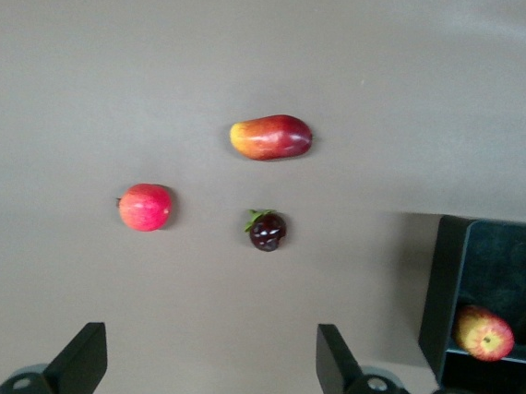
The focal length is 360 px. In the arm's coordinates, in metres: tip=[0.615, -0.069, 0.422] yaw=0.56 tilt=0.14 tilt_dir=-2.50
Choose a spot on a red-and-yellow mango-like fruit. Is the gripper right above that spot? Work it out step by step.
Red-and-yellow mango-like fruit: pixel (271, 137)
Spot straight below the gripper: (262, 222)
Offset right in the picture: about 0.015 m
Offset up in the picture: about 0.124 m
Picture right, in the arm's axes = (cos(yaw), sin(yaw)) = (cos(0.56), sin(0.56)) = (0.847, 0.531)
Picture up, in the arm's axes = (-sin(yaw), cos(yaw)) = (-0.531, 0.847)
Move = offset right * picture right + offset up * picture up = 0.015 * (0.847, 0.531) + 0.124 * (-0.531, 0.847) = (-0.053, 0.113) m
New position = tip + move = (0.615, -0.069) + (-0.053, 0.113) = (0.562, 0.044) m
Distance to move = sqrt((-0.053)^2 + 0.113^2) = 0.125 m
Lined up (within 0.02 m)? 0.125 >= 0.02, so no
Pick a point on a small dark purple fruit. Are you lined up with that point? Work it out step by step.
Small dark purple fruit: pixel (268, 230)
Spot straight below the gripper: (262, 222)
Offset right in the picture: about 0.008 m
Offset up in the picture: about -0.011 m
Picture right, in the arm's axes = (cos(yaw), sin(yaw)) = (cos(0.56), sin(0.56)) = (0.847, 0.531)
Picture up, in the arm's axes = (-sin(yaw), cos(yaw)) = (-0.531, 0.847)
Move = offset right * picture right + offset up * picture up = 0.008 * (0.847, 0.531) + (-0.011) * (-0.531, 0.847) = (0.013, -0.005) m
New position = tip + move = (0.615, -0.069) + (0.013, -0.005) = (0.628, -0.074) m
Distance to move = sqrt(0.013^2 + (-0.005)^2) = 0.014 m
Lined up (within 0.02 m)? 0.014 < 0.02, so yes
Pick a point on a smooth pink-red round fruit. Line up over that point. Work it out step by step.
Smooth pink-red round fruit: pixel (144, 208)
Spot straight below the gripper: (262, 222)
Offset right in the picture: about -0.178 m
Offset up in the picture: about 0.024 m
Picture right, in the arm's axes = (cos(yaw), sin(yaw)) = (cos(0.56), sin(0.56)) = (0.847, 0.531)
Picture up, in the arm's axes = (-sin(yaw), cos(yaw)) = (-0.531, 0.847)
Move = offset right * picture right + offset up * picture up = -0.178 * (0.847, 0.531) + 0.024 * (-0.531, 0.847) = (-0.164, -0.074) m
New position = tip + move = (0.615, -0.069) + (-0.164, -0.074) = (0.451, -0.143) m
Distance to move = sqrt((-0.164)^2 + (-0.074)^2) = 0.180 m
Lined up to begin with (within 0.02 m)? 0.180 >= 0.02, so no
